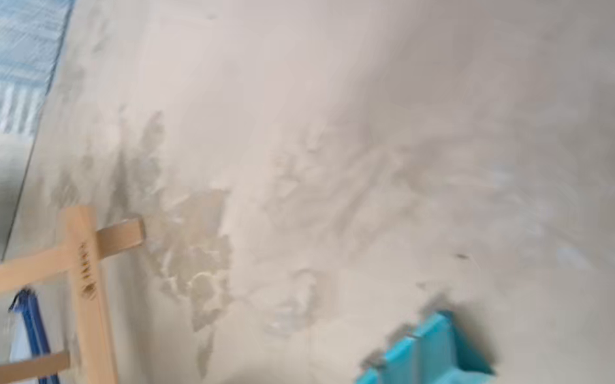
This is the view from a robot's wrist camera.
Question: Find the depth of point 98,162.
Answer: 372 millimeters, roughly.

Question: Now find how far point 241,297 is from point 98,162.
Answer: Looks like 208 millimeters.

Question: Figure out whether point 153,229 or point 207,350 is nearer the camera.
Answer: Should be point 207,350.

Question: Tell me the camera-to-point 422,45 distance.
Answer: Roughly 184 millimeters from the viewpoint.

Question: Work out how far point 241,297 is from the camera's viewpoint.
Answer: 249 millimeters from the camera.

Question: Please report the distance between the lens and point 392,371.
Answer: The camera is 178 millimeters from point 392,371.

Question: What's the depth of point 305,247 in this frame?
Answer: 219 millimeters or so.

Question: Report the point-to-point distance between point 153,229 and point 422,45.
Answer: That's roughly 218 millimeters.

